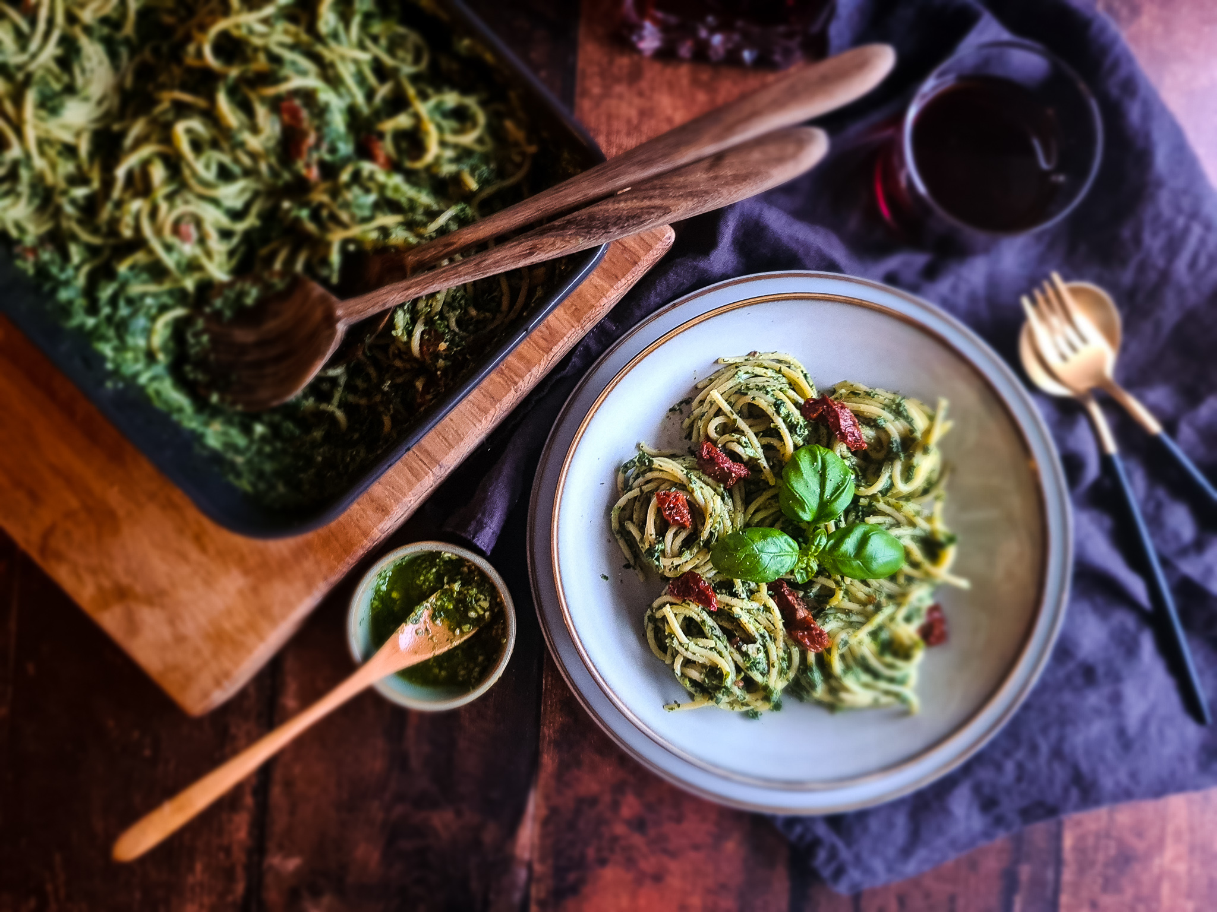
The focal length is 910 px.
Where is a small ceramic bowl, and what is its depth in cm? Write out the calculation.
Pixel: (398, 684)
Edge pixels: (391, 551), (454, 708)
Span in pixels = √((454 - 391)² + (708 - 551)²) = 169 px
Physical span ≈ 7.5 cm
Depth = focal length × physical span / span in pixels = 910 × 7.5 / 169 = 40.4 cm
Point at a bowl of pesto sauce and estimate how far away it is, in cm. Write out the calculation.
Pixel: (412, 590)
Edge pixels: (384, 557), (487, 690)
Span in pixels = √((487 - 384)² + (690 - 557)²) = 168 px
Physical span ≈ 7.5 cm
Depth = focal length × physical span / span in pixels = 910 × 7.5 / 168 = 40.6 cm
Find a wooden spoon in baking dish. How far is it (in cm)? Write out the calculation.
Pixel: (324, 321)
Edge pixels: (197, 365), (825, 136)
Span in pixels = √((825 - 197)² + (365 - 136)²) = 668 px
Physical span ≈ 32.8 cm
Depth = focal length × physical span / span in pixels = 910 × 32.8 / 668 = 44.7 cm
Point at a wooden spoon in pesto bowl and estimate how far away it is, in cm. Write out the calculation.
Pixel: (387, 661)
Edge pixels: (113, 857), (475, 598)
Span in pixels = √((475 - 113)² + (857 - 598)²) = 445 px
Physical span ≈ 19.2 cm
Depth = focal length × physical span / span in pixels = 910 × 19.2 / 445 = 39.3 cm
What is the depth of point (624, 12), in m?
0.57
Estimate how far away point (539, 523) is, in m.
0.45
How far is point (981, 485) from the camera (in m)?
0.53
